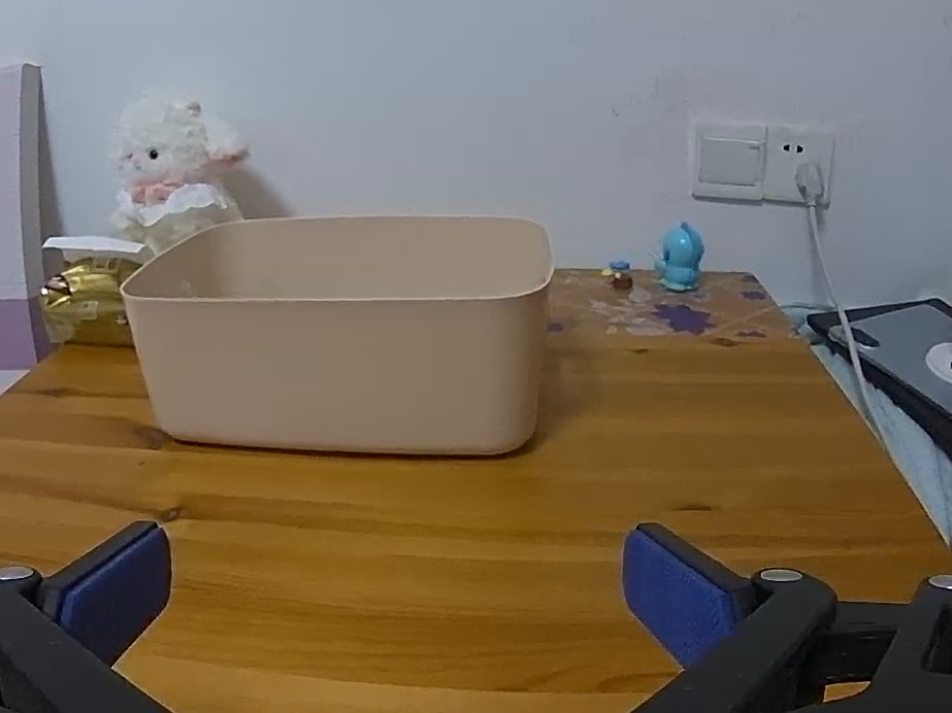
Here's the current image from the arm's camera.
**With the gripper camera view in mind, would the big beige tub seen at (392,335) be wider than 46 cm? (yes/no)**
no

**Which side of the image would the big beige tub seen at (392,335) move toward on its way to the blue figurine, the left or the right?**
right

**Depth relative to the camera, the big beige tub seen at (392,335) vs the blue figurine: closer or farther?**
closer

